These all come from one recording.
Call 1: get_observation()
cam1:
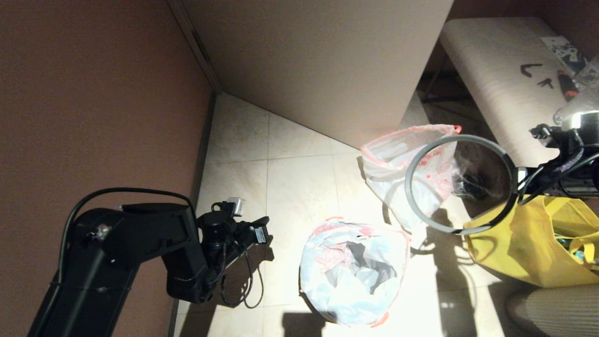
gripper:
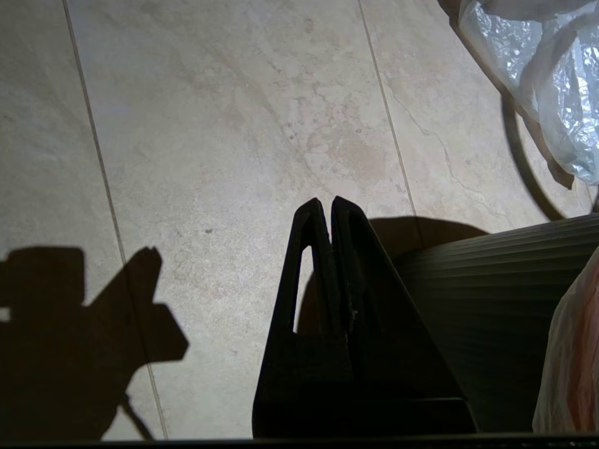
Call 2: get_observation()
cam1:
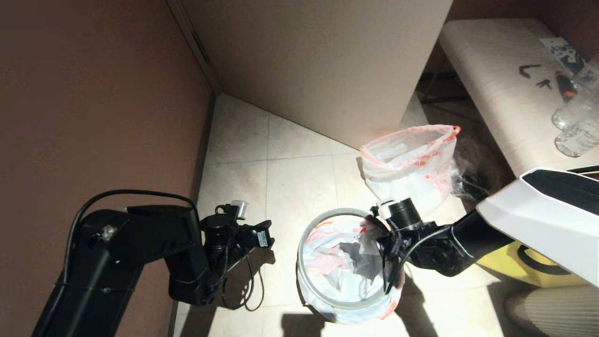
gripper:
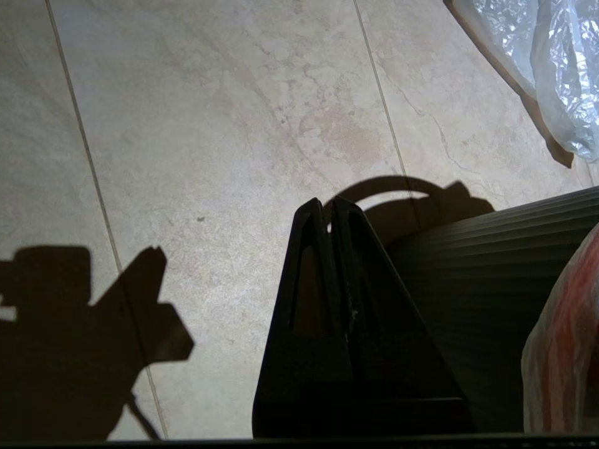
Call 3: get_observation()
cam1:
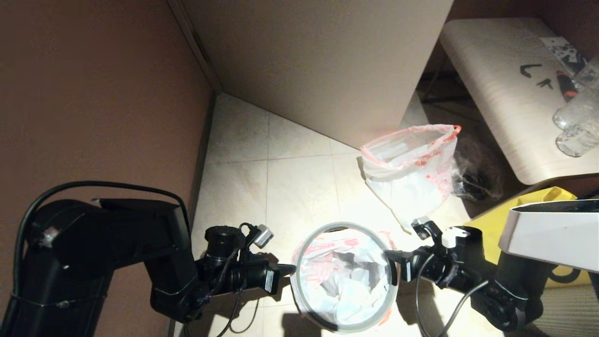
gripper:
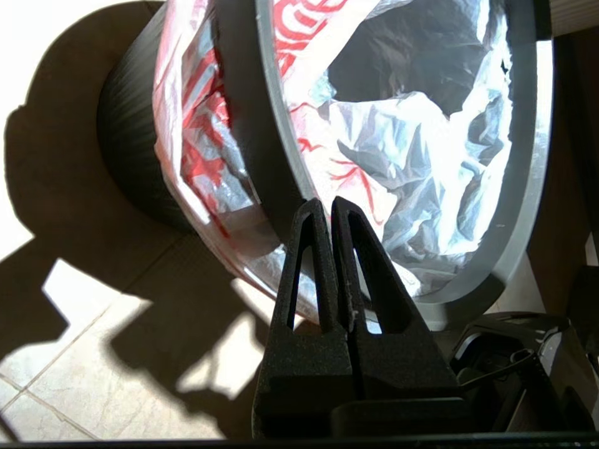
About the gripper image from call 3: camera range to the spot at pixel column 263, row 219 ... 0.139 m
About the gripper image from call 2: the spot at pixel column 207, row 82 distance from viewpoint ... 0.378 m
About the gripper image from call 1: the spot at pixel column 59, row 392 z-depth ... 0.307 m
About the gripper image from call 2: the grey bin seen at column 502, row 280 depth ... 0.257 m
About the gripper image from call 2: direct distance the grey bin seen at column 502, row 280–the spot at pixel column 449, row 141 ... 0.256 m
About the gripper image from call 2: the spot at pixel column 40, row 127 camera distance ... 0.321 m
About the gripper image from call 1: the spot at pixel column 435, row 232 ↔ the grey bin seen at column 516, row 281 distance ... 0.195 m
